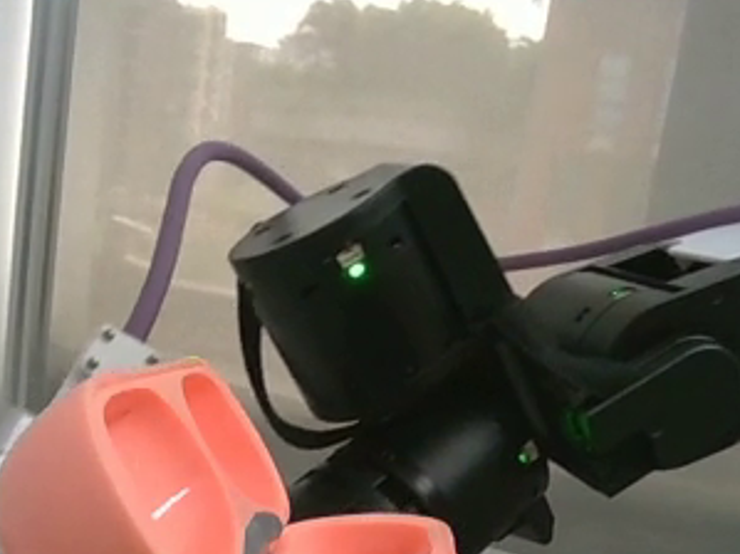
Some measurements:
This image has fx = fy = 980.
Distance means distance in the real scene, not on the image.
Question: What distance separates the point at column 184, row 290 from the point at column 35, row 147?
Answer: 20.5cm

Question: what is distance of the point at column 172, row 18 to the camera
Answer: 95.8cm

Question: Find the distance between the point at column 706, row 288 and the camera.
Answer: 31.1cm

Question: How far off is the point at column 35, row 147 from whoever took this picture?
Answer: 95.6cm

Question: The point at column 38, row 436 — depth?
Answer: 7.2cm

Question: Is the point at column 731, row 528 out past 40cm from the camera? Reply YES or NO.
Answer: YES

